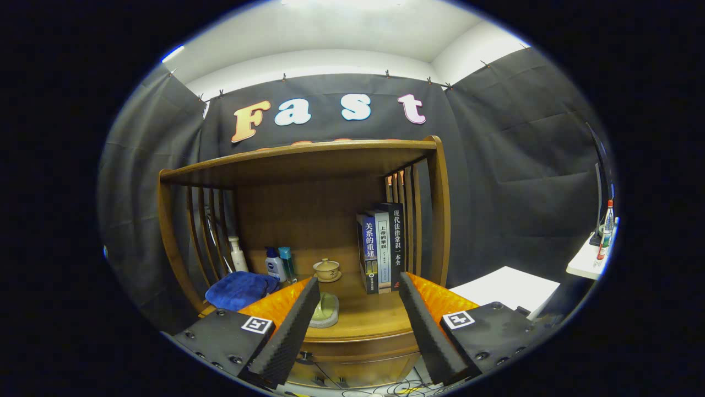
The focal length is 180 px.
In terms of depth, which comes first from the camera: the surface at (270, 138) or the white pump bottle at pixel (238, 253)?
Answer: white pump bottle at pixel (238, 253)
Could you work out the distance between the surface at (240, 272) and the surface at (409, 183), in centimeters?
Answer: 56.9
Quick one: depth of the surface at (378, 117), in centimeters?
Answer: 99.4
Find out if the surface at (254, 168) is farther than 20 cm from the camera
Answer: Yes
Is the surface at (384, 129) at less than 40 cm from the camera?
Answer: No
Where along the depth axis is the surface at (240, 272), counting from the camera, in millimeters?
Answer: 438
